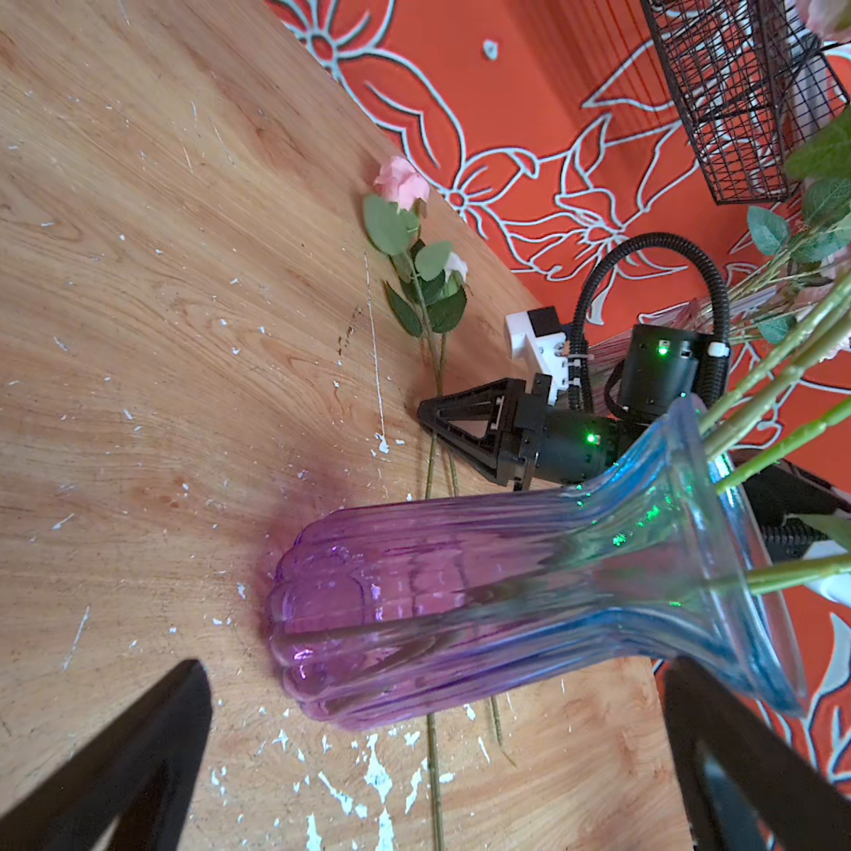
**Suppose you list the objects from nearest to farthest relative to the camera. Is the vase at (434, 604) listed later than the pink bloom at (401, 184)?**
no

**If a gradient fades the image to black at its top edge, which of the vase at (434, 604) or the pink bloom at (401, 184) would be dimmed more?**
the pink bloom

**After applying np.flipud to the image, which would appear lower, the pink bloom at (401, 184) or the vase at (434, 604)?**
the pink bloom

